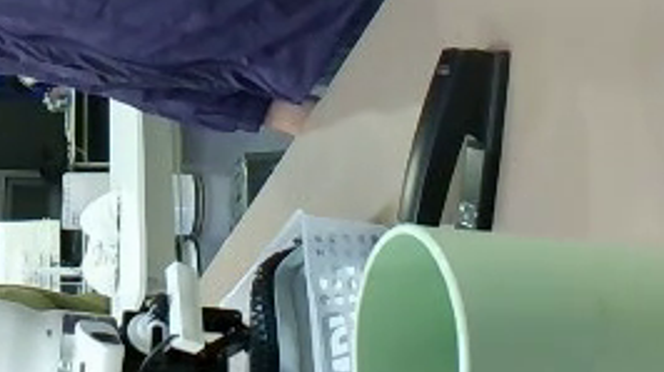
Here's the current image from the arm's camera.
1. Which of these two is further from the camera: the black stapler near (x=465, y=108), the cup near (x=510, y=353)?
The black stapler.
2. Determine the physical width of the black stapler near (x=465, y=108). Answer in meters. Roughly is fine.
0.05 meters.
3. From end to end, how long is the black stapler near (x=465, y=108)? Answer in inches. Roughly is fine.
3 inches.
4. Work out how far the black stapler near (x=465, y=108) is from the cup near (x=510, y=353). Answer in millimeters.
288 millimeters.
